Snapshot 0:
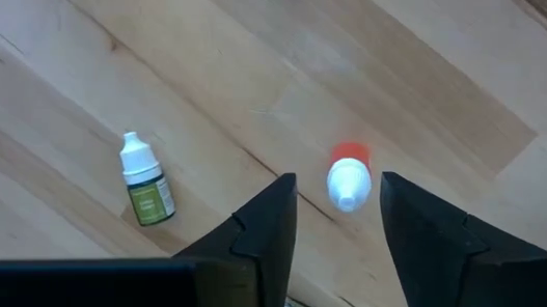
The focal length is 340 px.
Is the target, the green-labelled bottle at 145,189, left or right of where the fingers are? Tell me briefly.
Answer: I'm going with left.
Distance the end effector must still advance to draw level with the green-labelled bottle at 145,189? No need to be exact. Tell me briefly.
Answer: About 6 cm.
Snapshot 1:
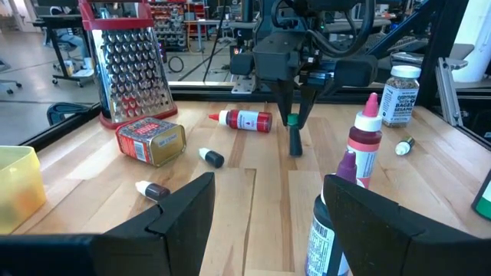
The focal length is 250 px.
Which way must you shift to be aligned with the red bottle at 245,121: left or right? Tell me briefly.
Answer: Left for the red bottle at 245,121.
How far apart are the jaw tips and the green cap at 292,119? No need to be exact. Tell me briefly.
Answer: The green cap at 292,119 is 26 cm away.
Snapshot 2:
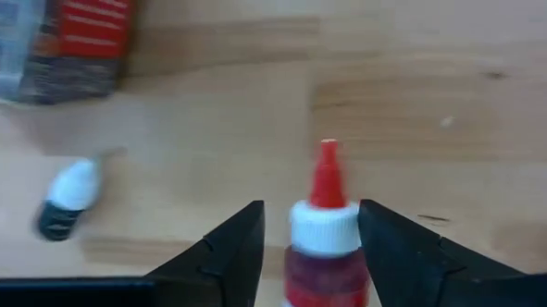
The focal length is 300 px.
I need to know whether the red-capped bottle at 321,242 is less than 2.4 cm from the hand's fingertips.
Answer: Yes.
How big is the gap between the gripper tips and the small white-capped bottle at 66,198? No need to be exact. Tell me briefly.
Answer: 12 cm, roughly.
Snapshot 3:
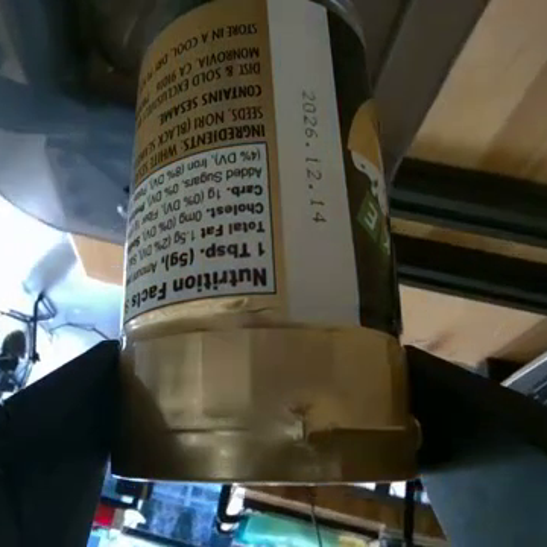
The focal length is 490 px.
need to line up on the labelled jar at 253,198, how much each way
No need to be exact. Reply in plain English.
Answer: 0 cm to the left and 4 cm up in the gripper frame.
